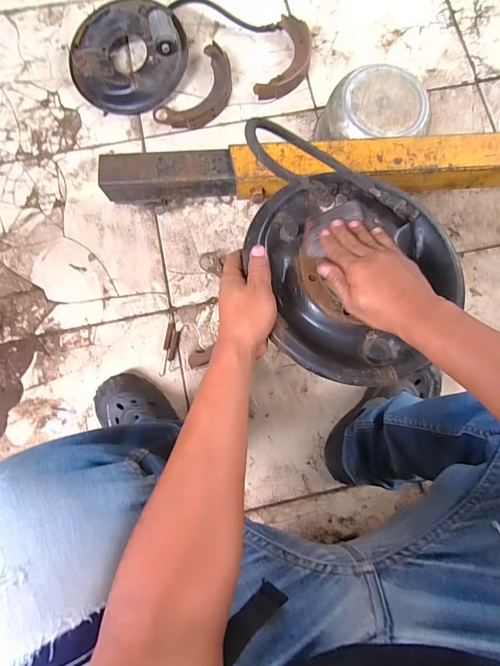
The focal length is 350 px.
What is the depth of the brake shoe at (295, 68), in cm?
82.6
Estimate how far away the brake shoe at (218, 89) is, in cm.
81.4
